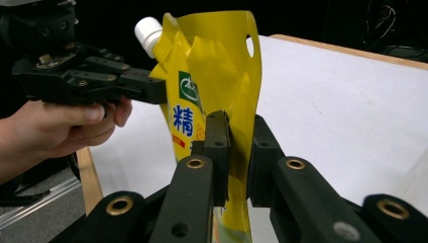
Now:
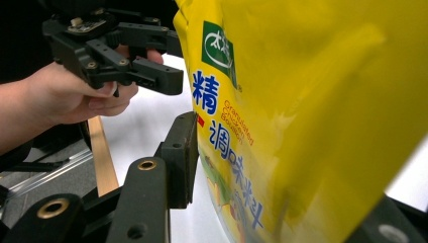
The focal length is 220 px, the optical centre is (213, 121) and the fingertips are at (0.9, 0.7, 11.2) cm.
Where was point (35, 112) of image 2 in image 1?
[22, 149]
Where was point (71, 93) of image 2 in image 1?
[58, 126]
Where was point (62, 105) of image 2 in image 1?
[49, 140]
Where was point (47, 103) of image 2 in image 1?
[34, 139]
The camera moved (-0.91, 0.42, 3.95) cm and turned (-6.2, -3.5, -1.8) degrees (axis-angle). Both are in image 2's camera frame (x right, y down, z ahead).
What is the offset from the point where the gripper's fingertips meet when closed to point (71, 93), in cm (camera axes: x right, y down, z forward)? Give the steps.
In image 1: (58, 126)
Lens distortion: small
Without the rotation = (58, 126) rotated by (6.2, 3.5, 1.8) degrees = (77, 98)
Shift in x = 77 − 71 = 6 px, too small to triangulate
Estimated depth ≈ 22.7 cm
Right of the camera = (x − centre x) × depth / focal length = (71 − 213) × 22.7 / 220 = -14.7 cm
Down from the camera = (y − centre y) × depth / focal length = (93 − 121) × 22.7 / 220 = -2.9 cm
Offset = (right, down, depth) − fingertips = (-14.7, -2.9, 22.7) − (0.9, 0.7, 11.2) = (-15.6, -3.6, 11.5) cm
Is that point where the fingertips would close? no
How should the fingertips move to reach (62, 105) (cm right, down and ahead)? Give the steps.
In image 1: (49, 140)
Lens distortion: small
Without the rotation = (49, 140) rotated by (6.2, 3.5, 1.8) degrees = (69, 111)
Shift in x = 69 − 62 = 7 px, too small to triangulate
Estimated depth ≈ 24.8 cm
Right of the camera ≈ -17.2 cm
Down from the camera ≈ -1.8 cm
Offset = (right, down, depth) − fingertips = (-17.2, -1.8, 24.8) − (0.9, 0.7, 11.2) = (-18.1, -2.5, 13.6) cm
Is that point where the fingertips would close? no
